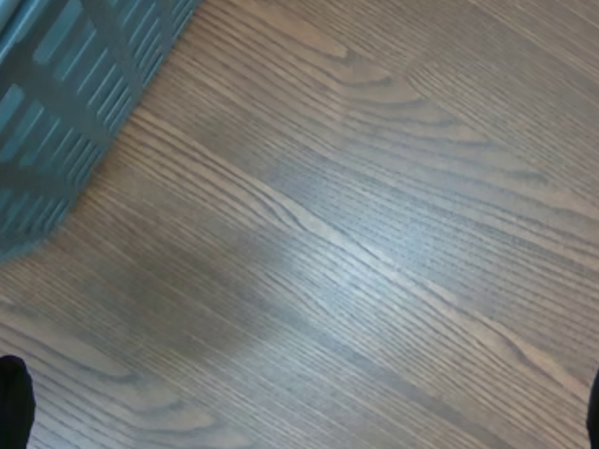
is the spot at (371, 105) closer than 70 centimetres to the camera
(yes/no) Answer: Yes
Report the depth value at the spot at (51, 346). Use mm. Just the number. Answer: 372
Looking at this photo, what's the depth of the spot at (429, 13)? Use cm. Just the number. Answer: 41.1
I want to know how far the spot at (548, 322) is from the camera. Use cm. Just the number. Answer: 41.3
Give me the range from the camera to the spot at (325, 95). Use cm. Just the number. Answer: 39.9
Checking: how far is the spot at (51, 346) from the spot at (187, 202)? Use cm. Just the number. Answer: 13.6
